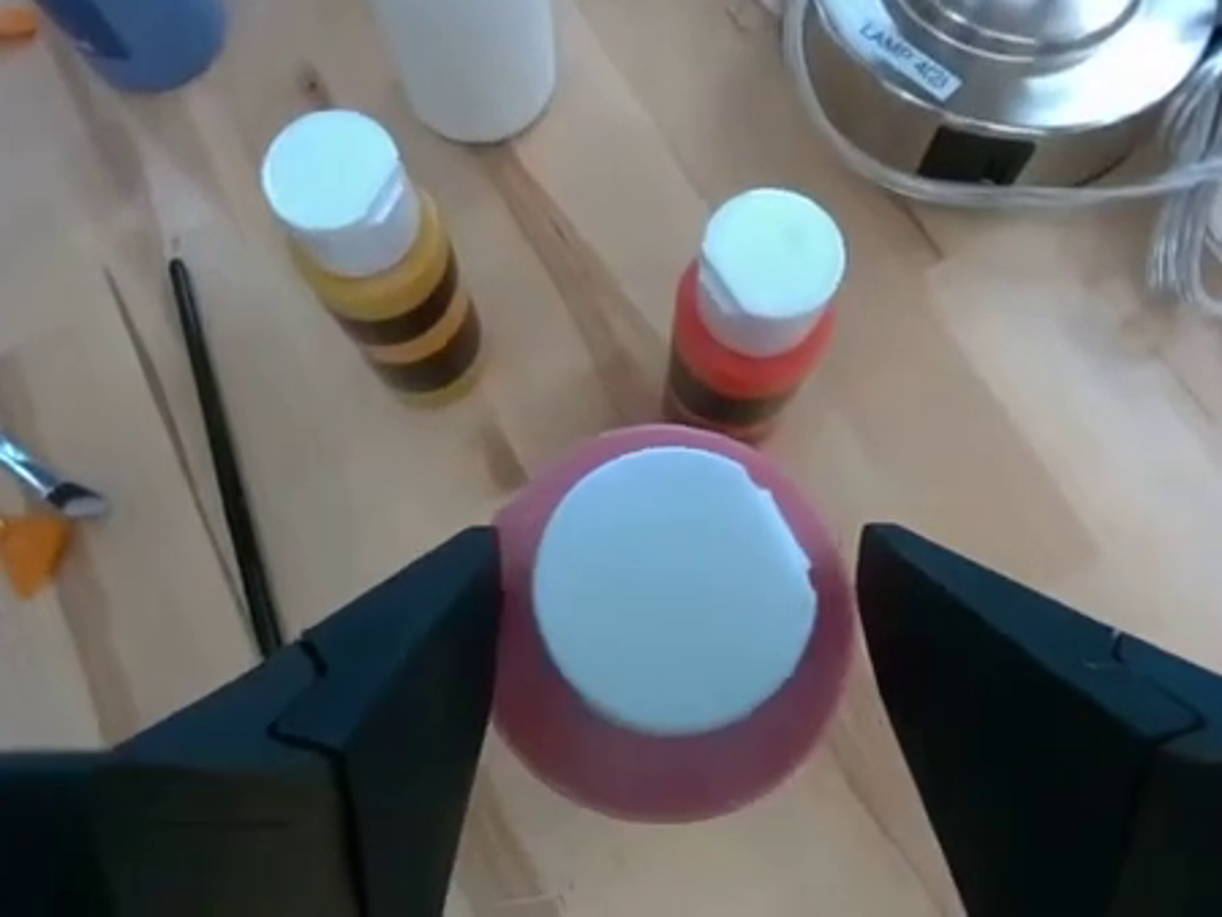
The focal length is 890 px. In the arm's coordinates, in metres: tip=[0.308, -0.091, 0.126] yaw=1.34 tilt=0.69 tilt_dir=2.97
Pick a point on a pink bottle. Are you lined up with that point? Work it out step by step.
Pink bottle: at (670, 619)
Going straight down, the gripper lands at: (701, 571)
Offset right in the image ≈ -0.003 m
Offset up in the image ≈ -0.007 m
Image right, in the arm's axes = (cos(yaw), sin(yaw)) = (cos(1.34), sin(1.34)) = (0.229, 0.973)
Image up, in the arm's axes = (-sin(yaw), cos(yaw)) = (-0.973, 0.229)
Move = offset right × image right + offset up × image up = -0.003 × (0.229, 0.973) + (-0.007) × (-0.973, 0.229) = (0.006, -0.005) m
New position = tip + move = (0.308, -0.091) + (0.006, -0.005) = (0.314, -0.096) m
Length of the move = √(0.006² + (-0.005)²) = 0.008 m
Lined up (within 0.02 m)? 0.008 < 0.02, so yes
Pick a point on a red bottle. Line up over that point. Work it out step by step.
Red bottle: at (757, 306)
Going straight down, the gripper lands at: (701, 571)
Offset right in the image ≈ 0.013 m
Offset up in the image ≈ 0.053 m
Image right, in the arm's axes = (cos(yaw), sin(yaw)) = (cos(1.34), sin(1.34)) = (0.229, 0.973)
Image up, in the arm's axes = (-sin(yaw), cos(yaw)) = (-0.973, 0.229)
Move = offset right × image right + offset up × image up = 0.013 × (0.229, 0.973) + 0.053 × (-0.973, 0.229) = (-0.049, 0.025) m
New position = tip + move = (0.308, -0.091) + (-0.049, 0.025) = (0.259, -0.066) m
Length of the move = √((-0.049)² + 0.025²) = 0.055 m
Already lined up (within 0.02 m)? 0.055 ≥ 0.02, so no
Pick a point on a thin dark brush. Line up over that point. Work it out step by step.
Thin dark brush: at (219, 442)
Going straight down, the gripper lands at: (701, 571)
Offset right in the image ≈ -0.132 m
Offset up in the image ≈ 0.058 m
Image right, in the arm's axes = (cos(yaw), sin(yaw)) = (cos(1.34), sin(1.34)) = (0.229, 0.973)
Image up, in the arm's axes = (-sin(yaw), cos(yaw)) = (-0.973, 0.229)
Move = offset right × image right + offset up × image up = -0.132 × (0.229, 0.973) + 0.058 × (-0.973, 0.229) = (-0.087, -0.115) m
New position = tip + move = (0.308, -0.091) + (-0.087, -0.115) = (0.221, -0.206) m
Length of the move = √((-0.087)² + (-0.115)²) = 0.144 m
Already lined up (within 0.02 m)? 0.144 ≥ 0.02, so no
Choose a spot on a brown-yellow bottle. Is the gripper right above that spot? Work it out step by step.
Brown-yellow bottle: at (371, 243)
Going straight down, the gripper lands at: (701, 571)
Offset right in the image ≈ -0.061 m
Offset up in the image ≈ 0.072 m
Image right, in the arm's axes = (cos(yaw), sin(yaw)) = (cos(1.34), sin(1.34)) = (0.229, 0.973)
Image up, in the arm's axes = (-sin(yaw), cos(yaw)) = (-0.973, 0.229)
Move = offset right × image right + offset up × image up = -0.061 × (0.229, 0.973) + 0.072 × (-0.973, 0.229) = (-0.084, -0.043) m
New position = tip + move = (0.308, -0.091) + (-0.084, -0.043) = (0.224, -0.134) m
Length of the move = √((-0.084)² + (-0.043)²) = 0.094 m
Lined up (within 0.02 m)? 0.094 ≥ 0.02, so no
